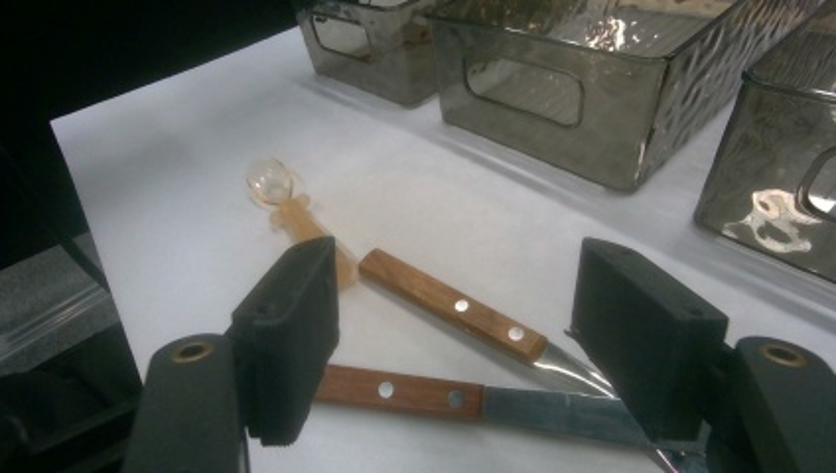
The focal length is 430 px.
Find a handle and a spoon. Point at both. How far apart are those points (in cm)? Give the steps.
Handle: at (401, 278), depth ≈ 20.5 cm
Spoon: at (271, 178), depth ≈ 30.1 cm
Offset across the image ≈ 11.3 cm
Depth offset = 30.1 − 20.5 = 9.6 cm
Straight-line distance = √(offset across the image² + depth offset²) = √(11.3² + 9.6²) = 14.8 cm
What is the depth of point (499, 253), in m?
0.220
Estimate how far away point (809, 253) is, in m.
0.176
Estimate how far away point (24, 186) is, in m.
1.038
